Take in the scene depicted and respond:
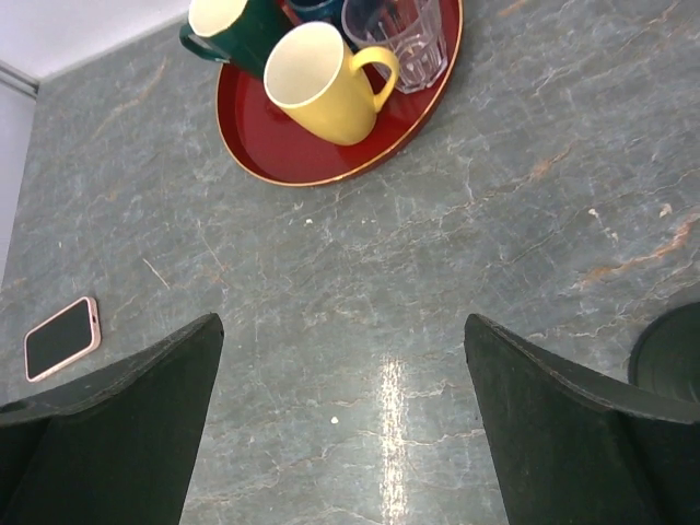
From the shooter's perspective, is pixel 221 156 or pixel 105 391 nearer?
pixel 105 391

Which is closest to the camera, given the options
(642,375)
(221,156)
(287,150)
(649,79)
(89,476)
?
(89,476)

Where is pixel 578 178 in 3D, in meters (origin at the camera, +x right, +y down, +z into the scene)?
(0.190, -0.070, 0.351)

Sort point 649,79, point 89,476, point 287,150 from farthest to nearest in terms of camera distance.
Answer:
point 287,150
point 649,79
point 89,476

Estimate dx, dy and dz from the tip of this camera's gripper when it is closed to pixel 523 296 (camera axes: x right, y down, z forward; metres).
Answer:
(0.146, 0.007, 0.202)

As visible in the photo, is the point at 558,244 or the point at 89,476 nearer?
the point at 89,476

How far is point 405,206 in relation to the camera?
41.5 centimetres

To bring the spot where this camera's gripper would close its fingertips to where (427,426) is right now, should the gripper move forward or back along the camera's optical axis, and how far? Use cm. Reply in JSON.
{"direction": "forward", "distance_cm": 21.5}

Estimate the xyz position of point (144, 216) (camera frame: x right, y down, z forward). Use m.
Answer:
(-0.278, -0.065, 0.582)

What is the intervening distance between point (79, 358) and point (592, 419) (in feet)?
2.174

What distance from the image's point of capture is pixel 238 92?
21.30 inches

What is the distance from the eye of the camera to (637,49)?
351 mm

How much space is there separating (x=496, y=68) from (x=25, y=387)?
2.401 feet

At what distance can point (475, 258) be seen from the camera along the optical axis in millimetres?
374

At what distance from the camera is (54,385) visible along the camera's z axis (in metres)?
0.596

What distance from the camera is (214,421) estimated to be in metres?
0.461

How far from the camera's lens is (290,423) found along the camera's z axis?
0.421 m

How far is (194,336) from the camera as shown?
123 millimetres

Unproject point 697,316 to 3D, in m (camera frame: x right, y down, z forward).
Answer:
(0.240, 0.036, 0.290)

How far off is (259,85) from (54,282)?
17.22 inches

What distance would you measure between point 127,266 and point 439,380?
0.443m

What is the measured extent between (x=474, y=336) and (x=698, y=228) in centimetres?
27.8

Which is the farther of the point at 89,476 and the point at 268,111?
the point at 268,111

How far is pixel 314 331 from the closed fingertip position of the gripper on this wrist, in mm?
287

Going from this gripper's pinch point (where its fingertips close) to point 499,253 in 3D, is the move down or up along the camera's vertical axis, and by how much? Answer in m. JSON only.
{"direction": "up", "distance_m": 0.030}

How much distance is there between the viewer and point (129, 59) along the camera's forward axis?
67.8 centimetres

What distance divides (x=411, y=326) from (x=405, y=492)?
5.53 inches
